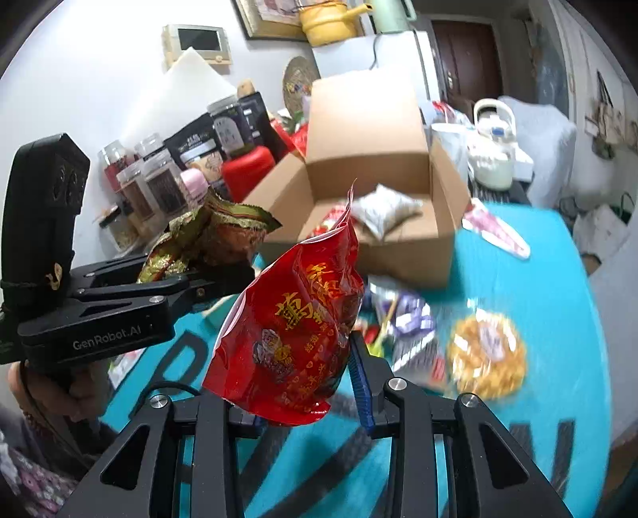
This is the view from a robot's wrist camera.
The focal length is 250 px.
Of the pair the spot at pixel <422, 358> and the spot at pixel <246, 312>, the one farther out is the spot at pixel <422, 358>.
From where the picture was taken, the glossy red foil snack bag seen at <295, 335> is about 82 mm away.
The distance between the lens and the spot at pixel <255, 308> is 72 mm.
